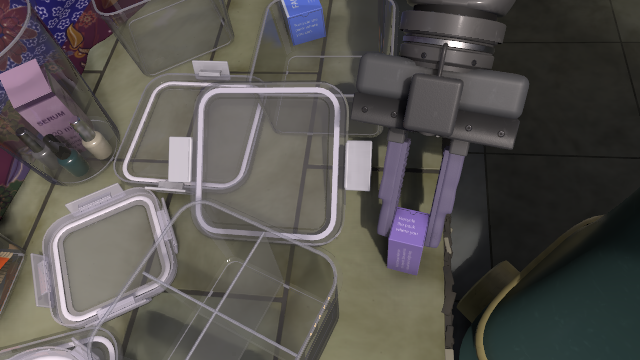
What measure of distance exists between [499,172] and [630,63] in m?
0.532

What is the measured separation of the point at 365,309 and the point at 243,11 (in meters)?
0.399

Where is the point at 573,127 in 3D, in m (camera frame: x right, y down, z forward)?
(0.670, -0.139, 1.266)

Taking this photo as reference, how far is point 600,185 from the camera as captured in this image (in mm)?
1175

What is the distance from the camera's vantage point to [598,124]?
126.2 cm

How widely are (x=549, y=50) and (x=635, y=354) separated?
40.53 inches

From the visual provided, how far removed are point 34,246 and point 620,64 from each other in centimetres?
148.4

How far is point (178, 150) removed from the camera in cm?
44.0

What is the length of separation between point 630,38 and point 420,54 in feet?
4.616

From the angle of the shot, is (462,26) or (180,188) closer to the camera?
(462,26)

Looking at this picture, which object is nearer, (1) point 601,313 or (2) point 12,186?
(2) point 12,186

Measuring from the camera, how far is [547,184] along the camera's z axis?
1193 millimetres

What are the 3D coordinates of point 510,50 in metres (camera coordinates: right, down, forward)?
(0.566, -0.385, 1.423)

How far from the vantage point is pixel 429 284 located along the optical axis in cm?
39.9

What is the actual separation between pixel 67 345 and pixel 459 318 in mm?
851

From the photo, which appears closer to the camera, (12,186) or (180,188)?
(180,188)

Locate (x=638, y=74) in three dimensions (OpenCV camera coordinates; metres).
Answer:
(0.882, -0.292, 1.326)

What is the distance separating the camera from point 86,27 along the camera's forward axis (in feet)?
1.978

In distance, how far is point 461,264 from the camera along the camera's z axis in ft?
3.665

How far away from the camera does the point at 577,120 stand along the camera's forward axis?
127.5cm

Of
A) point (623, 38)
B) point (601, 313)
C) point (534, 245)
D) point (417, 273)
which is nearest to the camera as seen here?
point (417, 273)

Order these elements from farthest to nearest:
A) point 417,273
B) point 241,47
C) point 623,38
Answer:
point 623,38
point 241,47
point 417,273

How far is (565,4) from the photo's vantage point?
1490 mm
